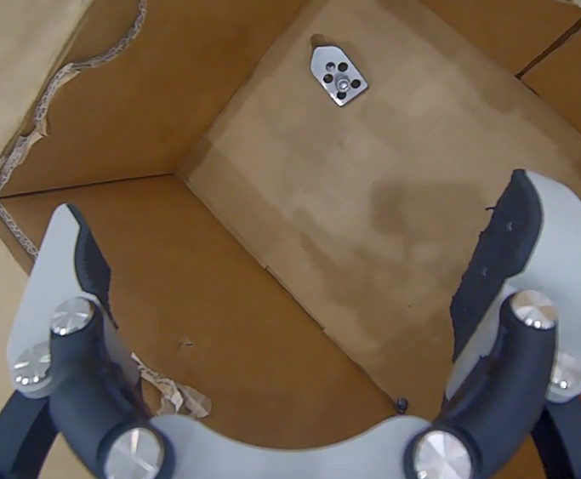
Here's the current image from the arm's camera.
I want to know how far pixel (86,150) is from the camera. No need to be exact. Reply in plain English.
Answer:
It's about 9 inches away.
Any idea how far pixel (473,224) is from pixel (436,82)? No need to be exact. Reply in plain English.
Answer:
Close to 4 inches.
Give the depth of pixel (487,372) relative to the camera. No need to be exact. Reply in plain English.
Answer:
It's about 3 inches away.
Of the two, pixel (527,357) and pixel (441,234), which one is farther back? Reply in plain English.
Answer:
Looks like pixel (441,234).
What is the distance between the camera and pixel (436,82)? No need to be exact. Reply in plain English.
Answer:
Pixel (436,82) sits about 10 inches away.
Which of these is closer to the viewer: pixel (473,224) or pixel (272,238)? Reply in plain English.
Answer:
Pixel (473,224) sits closer.
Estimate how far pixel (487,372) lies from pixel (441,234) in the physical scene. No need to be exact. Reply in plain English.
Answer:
8 inches
